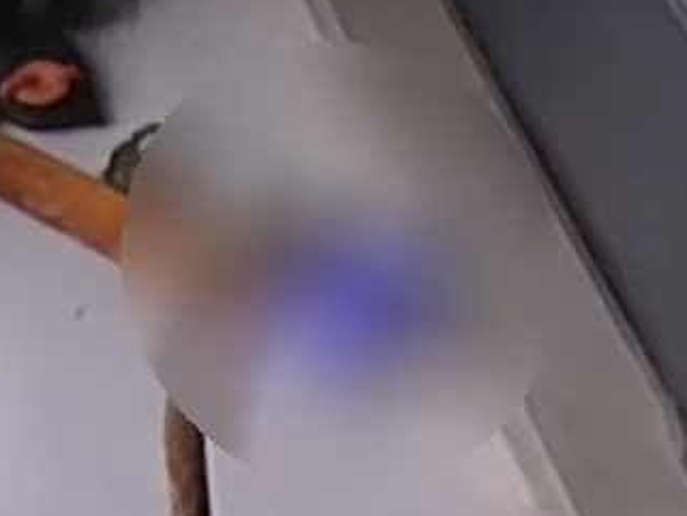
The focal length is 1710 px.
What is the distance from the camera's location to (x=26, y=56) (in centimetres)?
162.2

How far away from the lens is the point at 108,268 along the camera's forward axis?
60.64 inches

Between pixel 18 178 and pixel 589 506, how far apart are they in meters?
0.610

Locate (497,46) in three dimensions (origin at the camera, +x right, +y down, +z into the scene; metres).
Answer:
(0.146, -0.201, 1.612)

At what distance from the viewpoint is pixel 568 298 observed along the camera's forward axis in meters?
1.430

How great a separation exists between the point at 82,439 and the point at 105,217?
0.239m

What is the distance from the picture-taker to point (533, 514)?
1.381m

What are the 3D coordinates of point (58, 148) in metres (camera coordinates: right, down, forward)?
(-0.267, -0.103, 1.611)

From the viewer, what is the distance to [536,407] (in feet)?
4.616

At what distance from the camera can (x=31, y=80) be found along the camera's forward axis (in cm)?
159.8

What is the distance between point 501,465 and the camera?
140.1cm

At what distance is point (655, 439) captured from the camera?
4.492 feet

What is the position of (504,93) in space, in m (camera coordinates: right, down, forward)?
(0.149, -0.153, 1.577)

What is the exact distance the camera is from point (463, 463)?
1.413 metres
